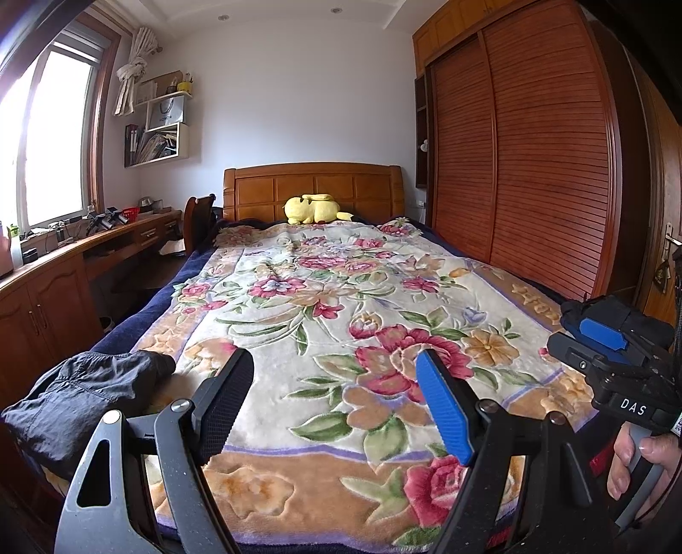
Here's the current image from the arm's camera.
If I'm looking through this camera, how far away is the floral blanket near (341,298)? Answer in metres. ~0.82 metres
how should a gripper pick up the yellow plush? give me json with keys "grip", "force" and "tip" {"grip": "around the middle of the body", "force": "gentle", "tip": "close slowly since it's soft and can squish, then lift straight up"}
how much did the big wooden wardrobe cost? can't tell the price of the wardrobe from a photo.
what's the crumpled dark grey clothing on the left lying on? the corner of the bed
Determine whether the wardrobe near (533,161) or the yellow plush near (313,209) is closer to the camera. the wardrobe
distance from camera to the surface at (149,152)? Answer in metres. ~1.51 metres
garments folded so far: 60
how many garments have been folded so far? 60 garments
